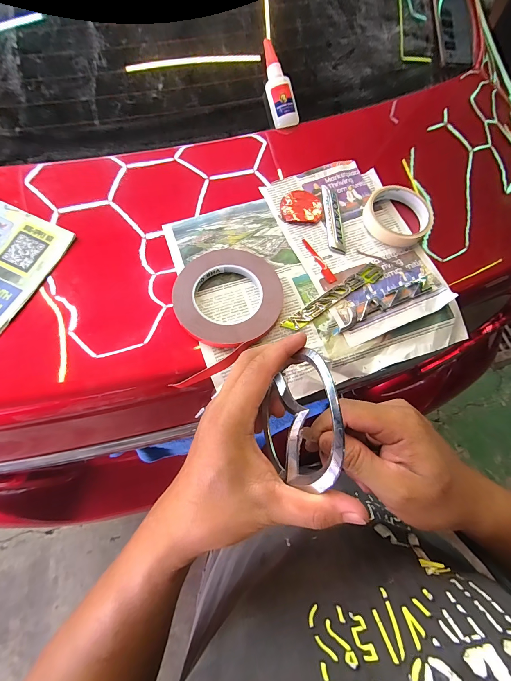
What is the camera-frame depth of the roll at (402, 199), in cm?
39.3
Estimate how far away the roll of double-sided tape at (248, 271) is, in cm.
34.3
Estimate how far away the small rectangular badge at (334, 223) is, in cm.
39.5
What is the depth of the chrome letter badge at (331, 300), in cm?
35.3
